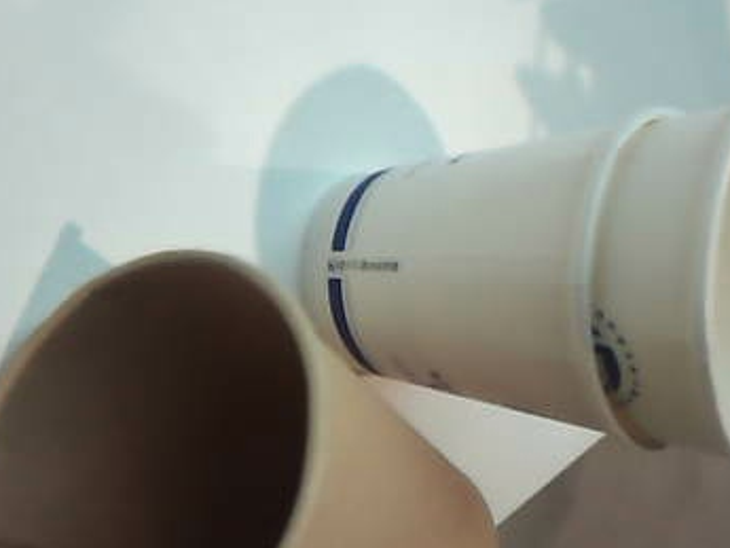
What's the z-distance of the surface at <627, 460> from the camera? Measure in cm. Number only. 212.6
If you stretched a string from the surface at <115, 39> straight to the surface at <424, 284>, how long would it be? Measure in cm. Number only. 8.1
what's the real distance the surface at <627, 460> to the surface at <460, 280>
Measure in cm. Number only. 205.2
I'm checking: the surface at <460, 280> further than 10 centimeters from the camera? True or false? true
